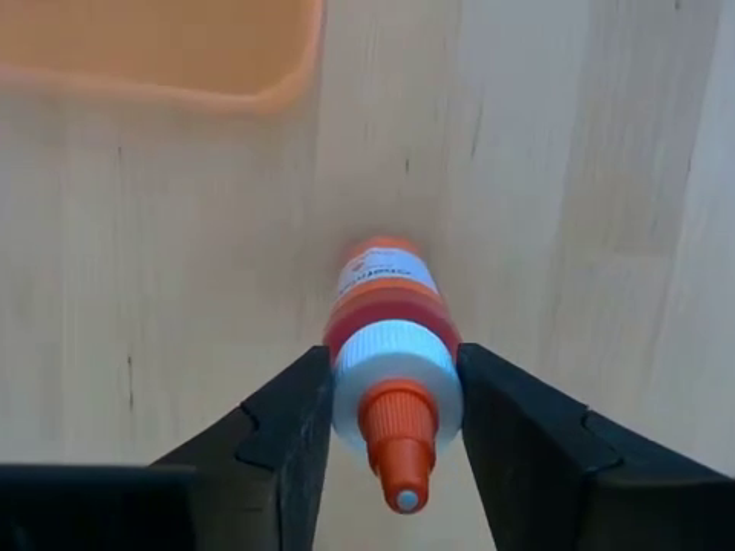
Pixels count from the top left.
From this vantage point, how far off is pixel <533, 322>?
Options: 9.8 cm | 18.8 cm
18.8 cm
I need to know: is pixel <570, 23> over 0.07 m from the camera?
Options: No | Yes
Yes
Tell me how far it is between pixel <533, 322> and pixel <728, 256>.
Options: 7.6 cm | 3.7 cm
7.6 cm
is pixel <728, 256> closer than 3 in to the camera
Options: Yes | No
No
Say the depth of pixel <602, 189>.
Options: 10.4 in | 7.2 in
7.2 in
